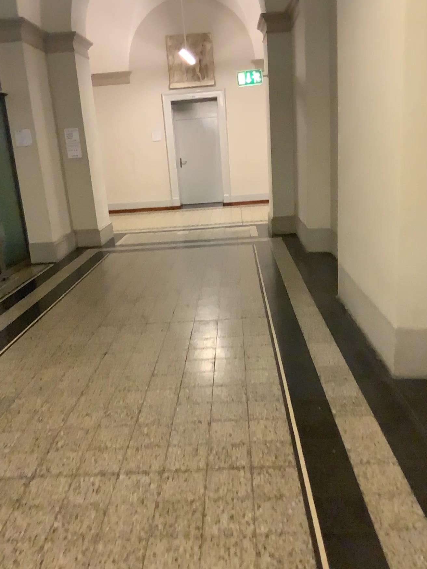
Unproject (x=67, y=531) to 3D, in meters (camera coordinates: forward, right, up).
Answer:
(2.02, -0.57, -0.96)

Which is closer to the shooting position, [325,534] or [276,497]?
[325,534]

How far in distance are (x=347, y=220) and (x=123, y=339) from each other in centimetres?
201

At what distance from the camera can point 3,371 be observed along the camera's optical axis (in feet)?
11.7

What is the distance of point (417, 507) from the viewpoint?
2033mm

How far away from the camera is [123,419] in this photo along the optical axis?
2815mm

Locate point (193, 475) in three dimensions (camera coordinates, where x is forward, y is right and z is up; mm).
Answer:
(2305, -88, -848)

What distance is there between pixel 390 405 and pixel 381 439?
0.34m

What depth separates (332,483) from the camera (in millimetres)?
2195

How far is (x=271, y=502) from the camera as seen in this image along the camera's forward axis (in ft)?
6.91

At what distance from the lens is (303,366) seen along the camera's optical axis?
10.9 feet

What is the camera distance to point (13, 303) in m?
4.97

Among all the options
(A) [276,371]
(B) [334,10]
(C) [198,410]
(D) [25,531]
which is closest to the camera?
(D) [25,531]

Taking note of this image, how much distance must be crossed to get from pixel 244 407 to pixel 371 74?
212 centimetres

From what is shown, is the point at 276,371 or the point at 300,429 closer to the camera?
the point at 300,429

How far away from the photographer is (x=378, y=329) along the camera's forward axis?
134 inches

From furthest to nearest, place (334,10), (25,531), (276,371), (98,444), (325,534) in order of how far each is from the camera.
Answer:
1. (334,10)
2. (276,371)
3. (98,444)
4. (25,531)
5. (325,534)

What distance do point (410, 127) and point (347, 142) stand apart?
133cm

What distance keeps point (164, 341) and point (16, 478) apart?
1665 mm

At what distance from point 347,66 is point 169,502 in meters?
3.22

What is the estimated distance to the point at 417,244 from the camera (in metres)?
2.76

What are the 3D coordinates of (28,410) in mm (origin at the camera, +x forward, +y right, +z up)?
(2997, -1075, -728)
